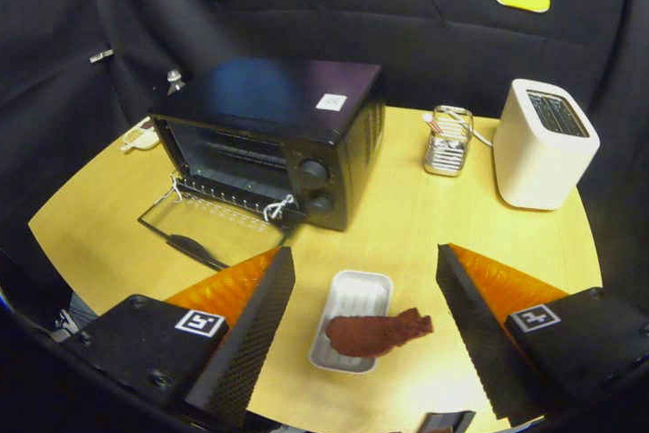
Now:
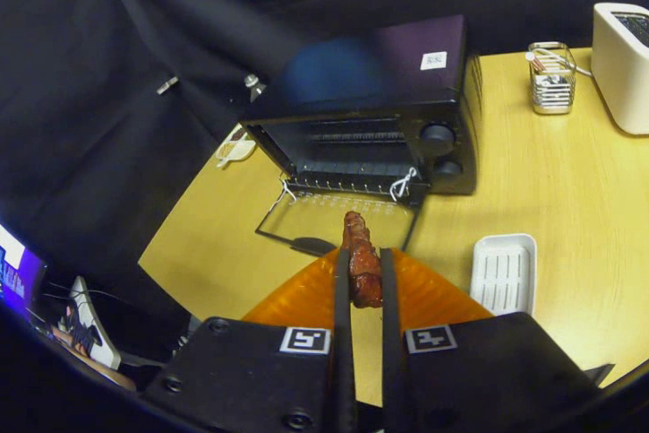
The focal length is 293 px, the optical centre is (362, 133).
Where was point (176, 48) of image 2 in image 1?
[122, 23]
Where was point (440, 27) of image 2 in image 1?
[355, 72]
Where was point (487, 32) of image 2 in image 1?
[406, 86]
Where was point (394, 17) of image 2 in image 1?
[326, 49]
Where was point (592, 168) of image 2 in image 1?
[464, 227]
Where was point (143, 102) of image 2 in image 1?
[76, 66]
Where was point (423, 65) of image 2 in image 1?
[320, 104]
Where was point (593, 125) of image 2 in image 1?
[477, 191]
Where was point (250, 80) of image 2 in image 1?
[173, 75]
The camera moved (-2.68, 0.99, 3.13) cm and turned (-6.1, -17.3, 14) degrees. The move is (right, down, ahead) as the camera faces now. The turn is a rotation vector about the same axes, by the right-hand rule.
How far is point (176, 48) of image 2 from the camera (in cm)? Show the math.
Same point in image 1: (122, 23)
Lens distortion: too large to triangulate
Estimated depth ≈ 98.1 cm
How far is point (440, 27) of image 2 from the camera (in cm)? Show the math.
Same point in image 1: (355, 72)
Lens distortion: too large to triangulate
Estimated depth ≈ 41.0 cm
